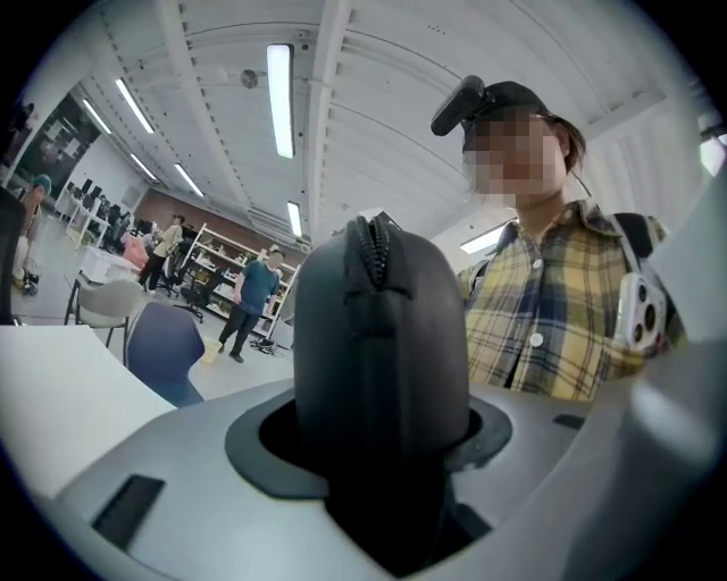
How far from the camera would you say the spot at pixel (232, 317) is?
Around 2.0 m.
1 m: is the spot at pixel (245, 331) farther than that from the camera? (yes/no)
Yes.
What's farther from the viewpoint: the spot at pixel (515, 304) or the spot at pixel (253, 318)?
The spot at pixel (253, 318).
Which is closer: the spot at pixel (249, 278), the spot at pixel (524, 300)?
The spot at pixel (524, 300).
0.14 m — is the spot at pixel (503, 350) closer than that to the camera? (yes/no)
No.
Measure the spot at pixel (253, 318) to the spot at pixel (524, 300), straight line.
Around 2.7 m.
